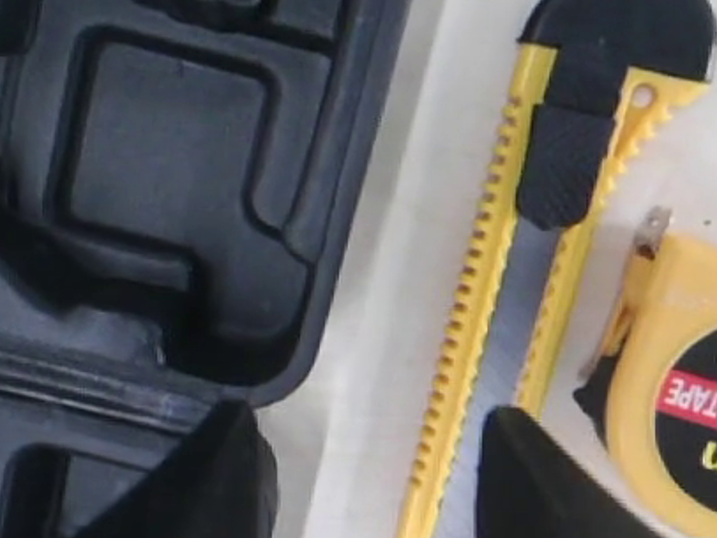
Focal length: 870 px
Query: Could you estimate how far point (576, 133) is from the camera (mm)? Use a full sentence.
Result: In camera coordinates, point (576, 133) has a depth of 169 millimeters.
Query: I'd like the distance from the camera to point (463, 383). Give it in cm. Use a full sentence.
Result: From the viewpoint of this photo, point (463, 383) is 18.4 centimeters away.
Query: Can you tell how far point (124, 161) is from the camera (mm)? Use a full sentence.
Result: Point (124, 161) lies at roughly 181 millimeters from the camera.
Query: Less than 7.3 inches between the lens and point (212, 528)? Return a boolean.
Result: True
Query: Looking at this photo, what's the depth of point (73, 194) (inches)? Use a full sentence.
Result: Seen from the camera, point (73, 194) lies at a depth of 7.2 inches.
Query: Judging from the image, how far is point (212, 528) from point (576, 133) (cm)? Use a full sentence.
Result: The real-world distance between point (212, 528) and point (576, 133) is approximately 11.1 centimeters.
